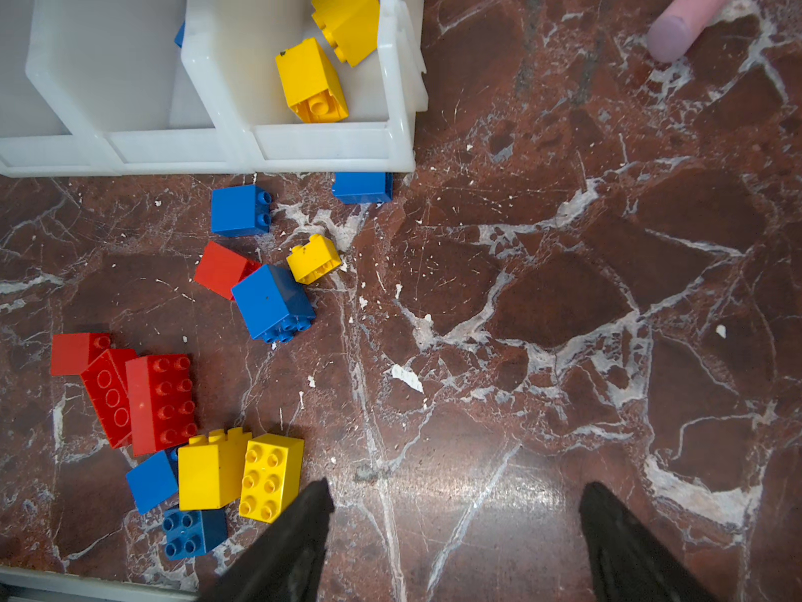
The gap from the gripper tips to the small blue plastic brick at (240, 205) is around 25.7 cm.
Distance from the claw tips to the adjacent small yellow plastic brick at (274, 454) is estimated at 18.7 cm.
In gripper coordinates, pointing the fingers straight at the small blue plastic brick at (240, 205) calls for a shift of 15.7 cm left and 3.3 cm up.
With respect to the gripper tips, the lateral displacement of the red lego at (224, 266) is 16.9 cm left.
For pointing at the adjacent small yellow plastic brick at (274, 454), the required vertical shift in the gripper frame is down.
